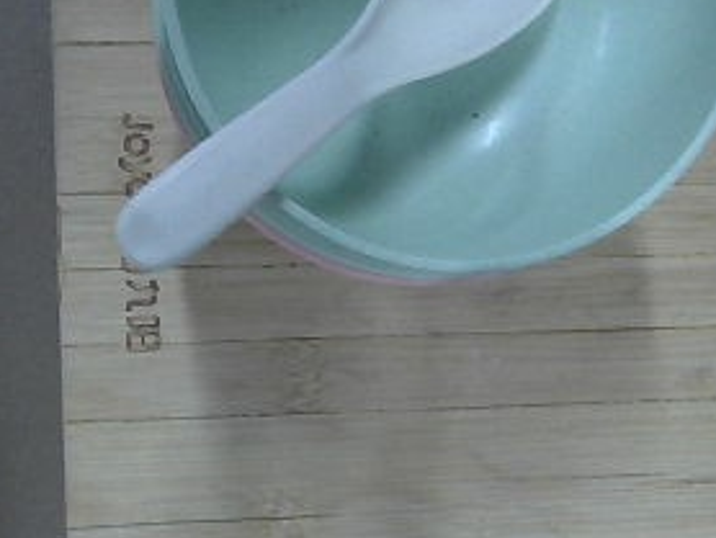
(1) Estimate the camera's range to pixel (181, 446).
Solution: The camera sees pixel (181, 446) at a depth of 34.6 centimeters.
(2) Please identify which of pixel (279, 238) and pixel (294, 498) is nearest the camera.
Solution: Comparing how far pixel (279, 238) and pixel (294, 498) are from the camera, the nearer is pixel (279, 238).
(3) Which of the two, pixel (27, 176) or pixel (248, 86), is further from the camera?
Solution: Looking at pixel (27, 176) and pixel (248, 86), the one further back is pixel (27, 176).
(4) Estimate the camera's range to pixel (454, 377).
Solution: The camera depth at pixel (454, 377) is 36.1 centimeters.
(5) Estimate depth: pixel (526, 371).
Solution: The range from the camera to pixel (526, 371) is 36.4 centimeters.
